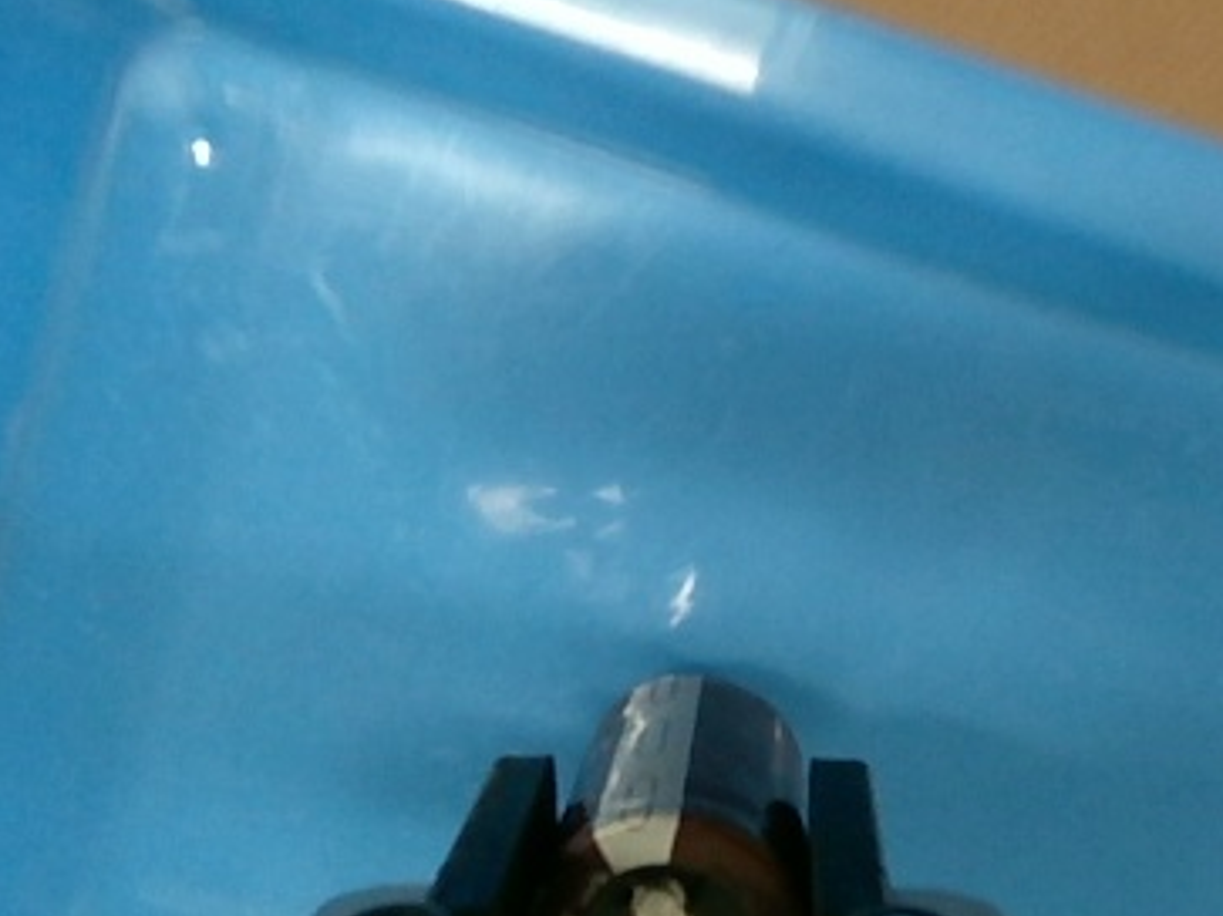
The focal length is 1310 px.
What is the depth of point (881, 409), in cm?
18.3
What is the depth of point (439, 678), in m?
0.19
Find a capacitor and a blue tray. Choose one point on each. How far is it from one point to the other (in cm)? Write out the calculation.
Capacitor: at (675, 907), depth ≈ 13.4 cm
Blue tray: at (338, 311), depth ≈ 18.2 cm
Offset across the image ≈ 8.1 cm
Depth offset = 18.2 - 13.4 = 4.8 cm
Distance = √(offset across the image² + depth offset²) = √(8.1² + 4.8²) = 9.4 cm
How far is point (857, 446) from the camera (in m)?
0.18
